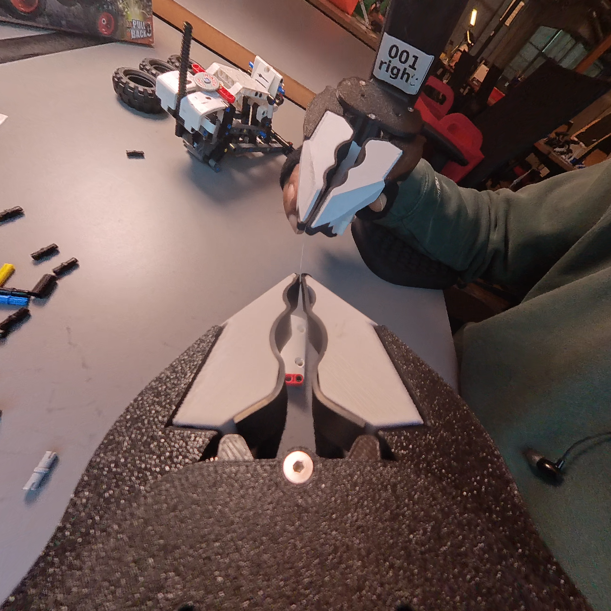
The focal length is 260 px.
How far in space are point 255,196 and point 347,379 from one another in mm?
302

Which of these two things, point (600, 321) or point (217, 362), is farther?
point (600, 321)

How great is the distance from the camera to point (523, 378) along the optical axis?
0.777 feet

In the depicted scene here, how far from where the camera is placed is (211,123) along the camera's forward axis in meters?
0.250

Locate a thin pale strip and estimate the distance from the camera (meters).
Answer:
[302, 254], 0.301 meters

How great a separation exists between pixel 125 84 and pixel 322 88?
1.413ft

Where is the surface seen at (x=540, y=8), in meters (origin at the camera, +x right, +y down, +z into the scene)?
(3.801, -4.793, 4.141)

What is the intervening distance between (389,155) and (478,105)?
4744 millimetres

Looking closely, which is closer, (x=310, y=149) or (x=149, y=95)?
(x=310, y=149)

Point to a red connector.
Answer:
[293,379]

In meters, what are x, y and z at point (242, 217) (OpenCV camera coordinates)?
(-0.071, -0.100, 0.292)

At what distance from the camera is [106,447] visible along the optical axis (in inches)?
2.45

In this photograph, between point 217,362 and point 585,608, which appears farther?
point 217,362

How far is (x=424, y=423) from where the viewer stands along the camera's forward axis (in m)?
0.065

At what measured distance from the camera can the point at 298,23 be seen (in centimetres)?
83.5

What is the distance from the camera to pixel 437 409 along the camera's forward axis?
6.8 centimetres

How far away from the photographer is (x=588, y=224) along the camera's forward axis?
27.4 centimetres

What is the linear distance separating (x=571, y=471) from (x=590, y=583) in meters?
0.062

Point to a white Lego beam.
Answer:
(295, 344)

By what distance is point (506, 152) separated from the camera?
862mm
